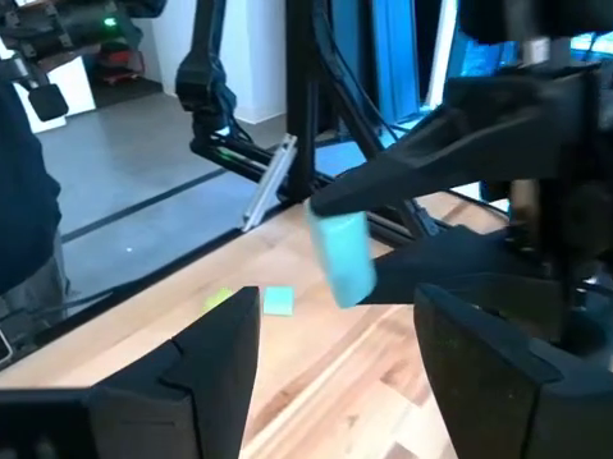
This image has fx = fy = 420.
How far into the scene is the spot at (335, 96), counting from the camera in mm? Just the number.
514
Estimate depth: the spot at (65, 151). I need it in mm. Just the number.
2783
How much distance separates the camera from the spot at (419, 272) in mm? Just the number.
154
Distance of the spot at (275, 334) from the lens in mm? Just the number.
433
what is distance between the spot at (65, 151) and the spot at (530, 344)
I need it in mm. Just the number.
3232
